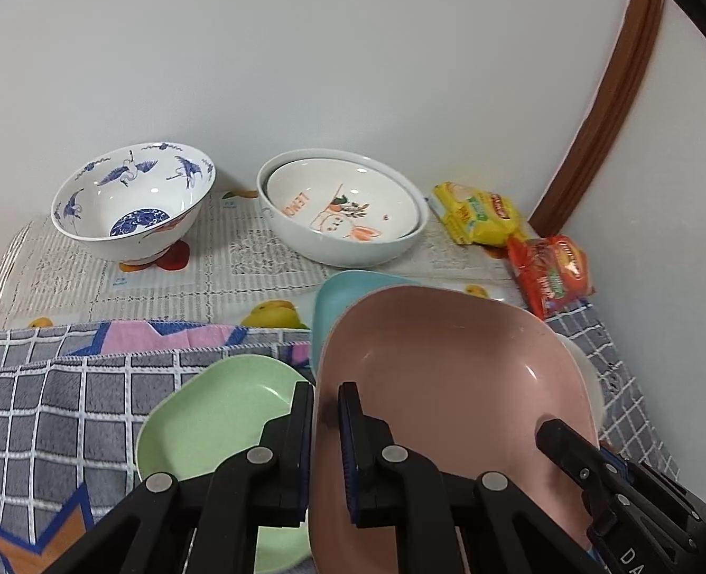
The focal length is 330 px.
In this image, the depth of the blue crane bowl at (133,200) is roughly 12.7in.
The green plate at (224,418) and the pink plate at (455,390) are 6.5in apart.
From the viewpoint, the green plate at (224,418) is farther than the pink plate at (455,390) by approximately 2.4in.
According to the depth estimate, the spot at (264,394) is 9.1in from the camera.
